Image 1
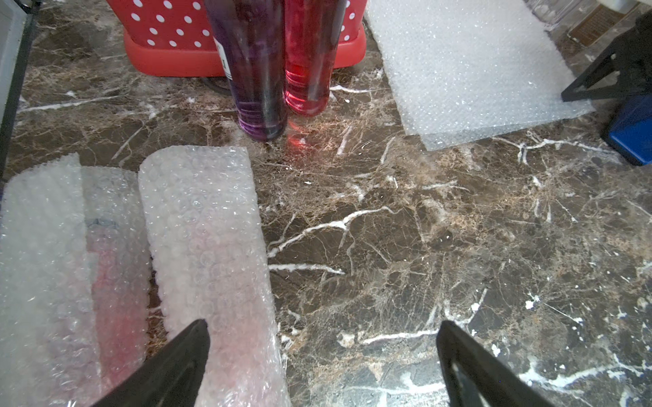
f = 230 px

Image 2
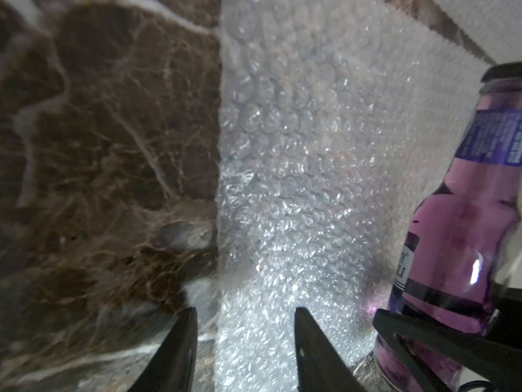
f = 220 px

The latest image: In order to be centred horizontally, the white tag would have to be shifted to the left.
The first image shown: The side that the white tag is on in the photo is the left.
